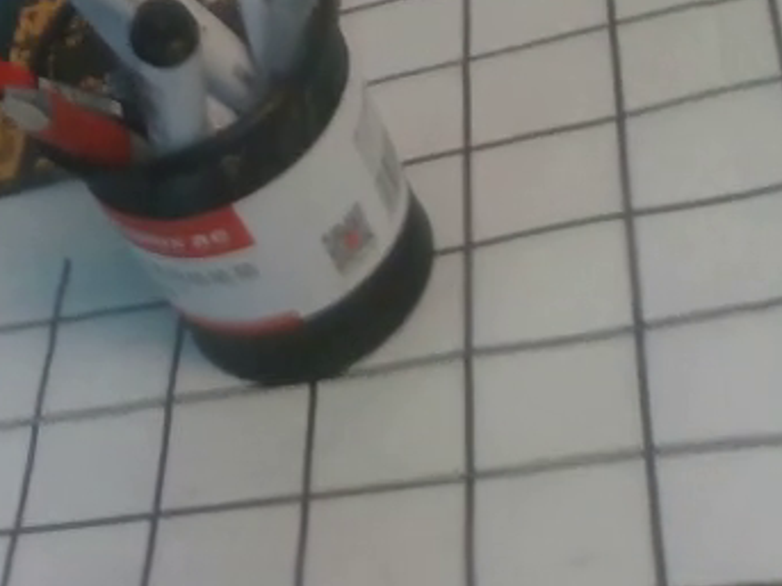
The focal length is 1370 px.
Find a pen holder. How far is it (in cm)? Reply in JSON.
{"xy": [281, 231], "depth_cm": 36.4}
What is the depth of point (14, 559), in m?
0.42
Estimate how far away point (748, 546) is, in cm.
33.3
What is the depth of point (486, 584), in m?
0.35
